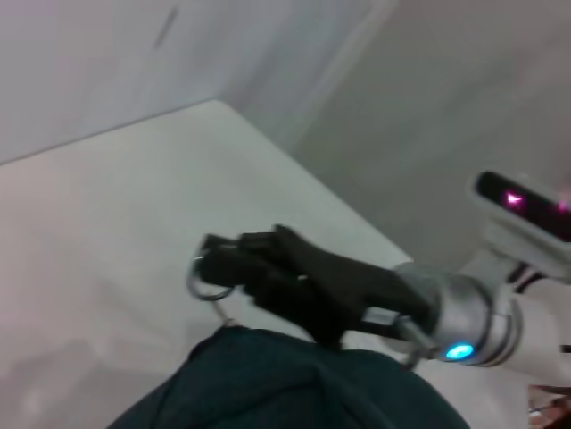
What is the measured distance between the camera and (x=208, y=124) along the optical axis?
711 mm

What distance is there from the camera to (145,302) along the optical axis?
0.450m

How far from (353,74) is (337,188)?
352 mm

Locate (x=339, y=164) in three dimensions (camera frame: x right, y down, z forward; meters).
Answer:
(0.184, -0.161, 1.675)

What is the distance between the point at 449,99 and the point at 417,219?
1.215 ft

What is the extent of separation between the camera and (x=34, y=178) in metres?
0.473

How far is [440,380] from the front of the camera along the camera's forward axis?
1.994ft

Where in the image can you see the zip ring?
[211, 296]

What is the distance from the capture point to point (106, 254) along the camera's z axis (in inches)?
18.16

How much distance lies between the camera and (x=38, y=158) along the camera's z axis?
1.612 feet

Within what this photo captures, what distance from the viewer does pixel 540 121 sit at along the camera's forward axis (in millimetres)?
1440

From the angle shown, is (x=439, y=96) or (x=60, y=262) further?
(x=439, y=96)

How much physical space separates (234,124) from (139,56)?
252 millimetres

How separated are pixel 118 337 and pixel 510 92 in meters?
1.320

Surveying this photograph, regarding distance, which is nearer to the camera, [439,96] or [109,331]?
[109,331]

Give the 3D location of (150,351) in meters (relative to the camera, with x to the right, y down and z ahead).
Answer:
(-0.099, 0.103, 0.419)

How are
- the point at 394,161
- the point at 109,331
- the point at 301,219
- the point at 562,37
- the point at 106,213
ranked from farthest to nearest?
the point at 394,161 → the point at 562,37 → the point at 301,219 → the point at 106,213 → the point at 109,331

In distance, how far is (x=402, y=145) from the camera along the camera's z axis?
5.193ft
